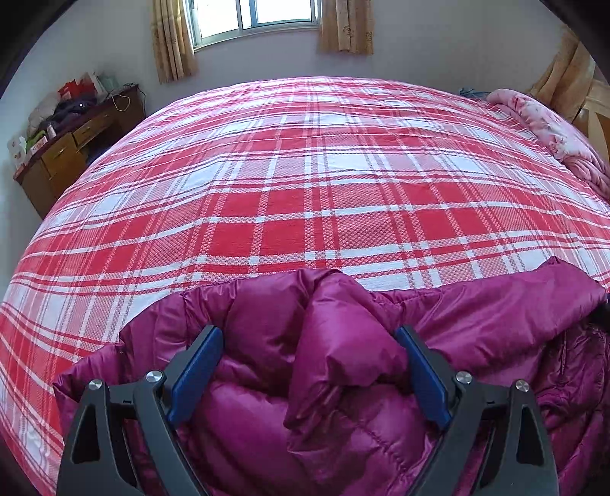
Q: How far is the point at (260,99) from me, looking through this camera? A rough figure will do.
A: about 47 centimetres
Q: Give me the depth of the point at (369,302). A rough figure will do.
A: about 10 centimetres
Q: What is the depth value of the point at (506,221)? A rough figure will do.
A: about 17 centimetres
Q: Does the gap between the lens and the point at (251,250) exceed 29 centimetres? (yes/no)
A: no
